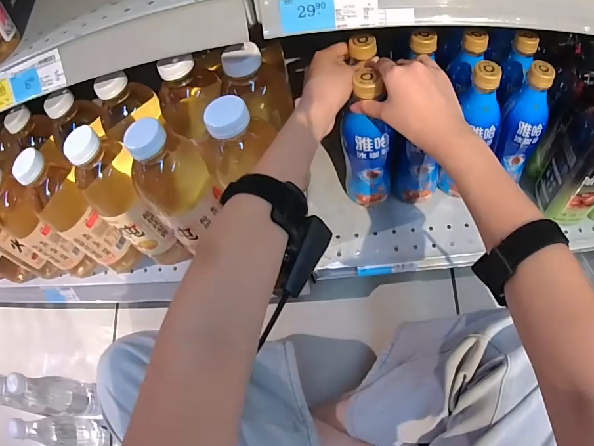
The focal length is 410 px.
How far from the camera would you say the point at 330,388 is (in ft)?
1.885

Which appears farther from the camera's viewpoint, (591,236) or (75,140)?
(591,236)

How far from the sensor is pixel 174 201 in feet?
1.400

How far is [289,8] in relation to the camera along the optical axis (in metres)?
0.298

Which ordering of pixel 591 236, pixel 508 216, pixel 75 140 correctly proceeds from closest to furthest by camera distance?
pixel 508 216 → pixel 75 140 → pixel 591 236

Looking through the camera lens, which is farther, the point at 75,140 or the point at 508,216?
the point at 75,140

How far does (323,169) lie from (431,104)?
28.1 cm

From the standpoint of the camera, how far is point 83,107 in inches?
17.45

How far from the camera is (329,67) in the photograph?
37.4 centimetres

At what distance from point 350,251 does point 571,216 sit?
12.38 inches

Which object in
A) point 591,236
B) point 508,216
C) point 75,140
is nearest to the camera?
point 508,216

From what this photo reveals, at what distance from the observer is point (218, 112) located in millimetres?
344

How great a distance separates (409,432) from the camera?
16.50 inches

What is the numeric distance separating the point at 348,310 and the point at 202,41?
0.441 m

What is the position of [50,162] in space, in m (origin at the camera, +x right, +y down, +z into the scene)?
(-0.304, -0.073, 0.423)

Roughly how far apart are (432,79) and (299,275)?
0.203 m

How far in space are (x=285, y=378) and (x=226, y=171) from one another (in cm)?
26.4

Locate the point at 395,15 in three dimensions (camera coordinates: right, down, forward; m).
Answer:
(0.076, -0.172, 0.296)

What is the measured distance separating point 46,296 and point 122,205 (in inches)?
14.05

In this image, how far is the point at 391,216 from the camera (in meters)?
0.543

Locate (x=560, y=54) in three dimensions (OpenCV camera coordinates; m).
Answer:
(0.338, -0.229, 0.415)

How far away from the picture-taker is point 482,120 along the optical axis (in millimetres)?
403
